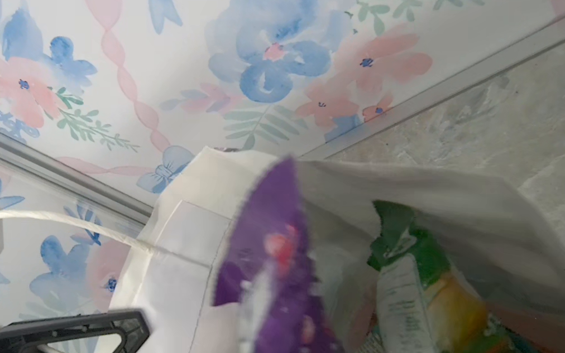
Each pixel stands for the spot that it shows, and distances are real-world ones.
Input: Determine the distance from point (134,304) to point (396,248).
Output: Around 13.6 cm.
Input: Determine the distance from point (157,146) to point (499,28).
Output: Around 41.4 cm.
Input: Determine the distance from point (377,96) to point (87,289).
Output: Around 50.5 cm.
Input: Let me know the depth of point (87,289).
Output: Around 56.0 cm.
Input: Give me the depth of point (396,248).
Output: Around 18.8 cm.
